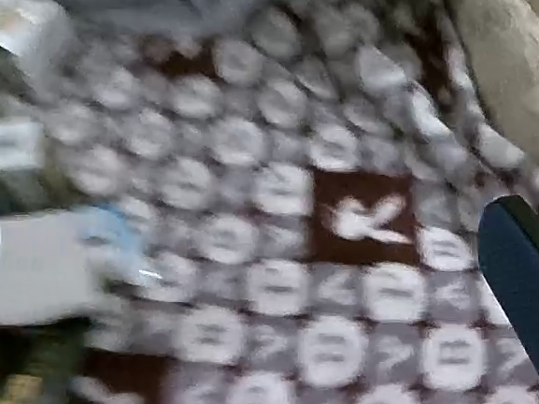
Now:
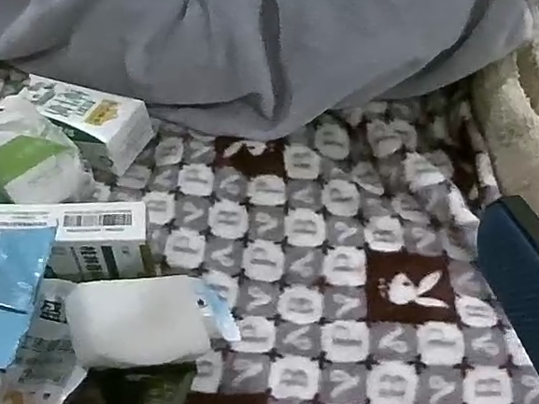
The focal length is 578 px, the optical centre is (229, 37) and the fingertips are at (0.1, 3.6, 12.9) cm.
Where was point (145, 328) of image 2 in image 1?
[35, 279]
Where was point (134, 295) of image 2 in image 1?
[29, 236]
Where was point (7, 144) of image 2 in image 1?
out of view
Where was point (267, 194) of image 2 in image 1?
[195, 101]
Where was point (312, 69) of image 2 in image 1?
out of view
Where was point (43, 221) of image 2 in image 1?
out of view
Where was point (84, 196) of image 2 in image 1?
out of view
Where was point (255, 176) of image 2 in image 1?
[181, 79]
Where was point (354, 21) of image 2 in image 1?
out of view
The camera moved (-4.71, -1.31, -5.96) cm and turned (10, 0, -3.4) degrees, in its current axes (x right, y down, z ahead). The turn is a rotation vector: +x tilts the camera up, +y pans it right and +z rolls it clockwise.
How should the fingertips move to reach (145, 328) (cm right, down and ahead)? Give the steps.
Match in image 1: (35, 279)
Lens distortion: too large to triangulate
Depth by eye: about 23.1 cm
Right of the camera: about -3.7 cm
Down from the camera: about 12.9 cm
From the fingertips = (right, down, depth) - fingertips = (-3.7, 12.9, 23.1) - (0.1, 3.6, 12.9) = (-3.8, 9.3, 10.2) cm
Between the fingers? no
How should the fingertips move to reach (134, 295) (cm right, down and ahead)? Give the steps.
Match in image 1: (29, 236)
Lens distortion: too large to triangulate
Depth by eye: about 24.0 cm
Right of the camera: about -4.3 cm
Down from the camera: about 11.6 cm
From the fingertips = (right, down, depth) - fingertips = (-4.3, 11.6, 24.0) - (0.1, 3.6, 12.9) = (-4.4, 8.0, 11.1) cm
Between the fingers? no
